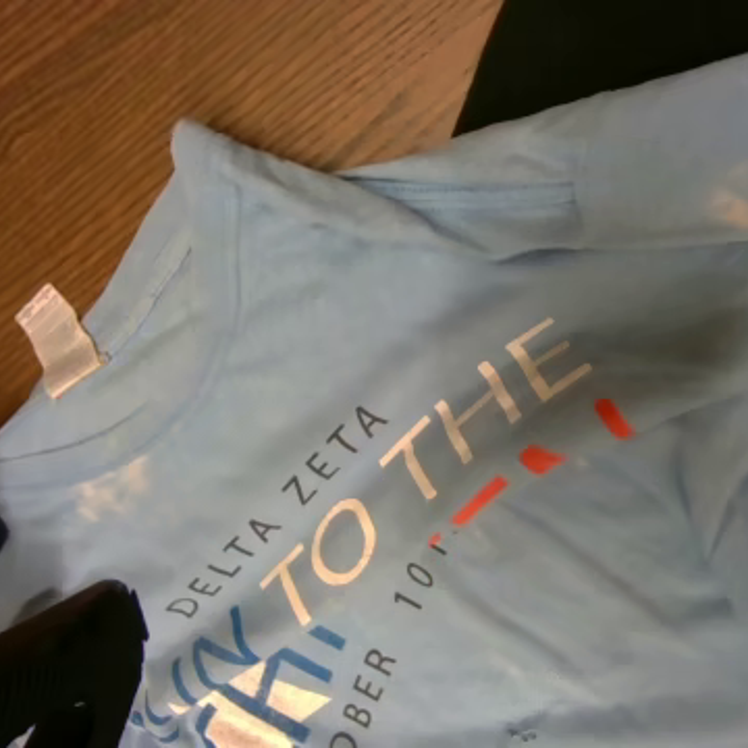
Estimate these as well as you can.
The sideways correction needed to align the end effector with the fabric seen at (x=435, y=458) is 0.010 meters left.
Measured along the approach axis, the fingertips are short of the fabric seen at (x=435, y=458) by 0.173 meters.
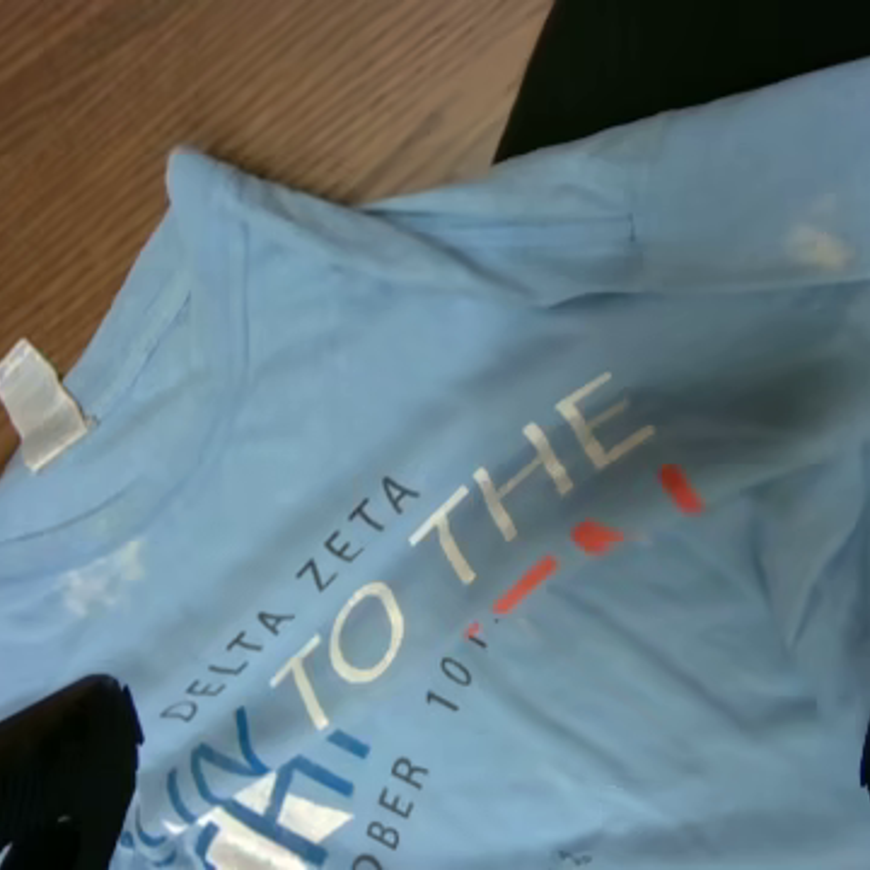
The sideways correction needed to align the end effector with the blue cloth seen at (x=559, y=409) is 0.020 meters right.
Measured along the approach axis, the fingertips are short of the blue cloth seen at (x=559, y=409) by 0.186 meters.
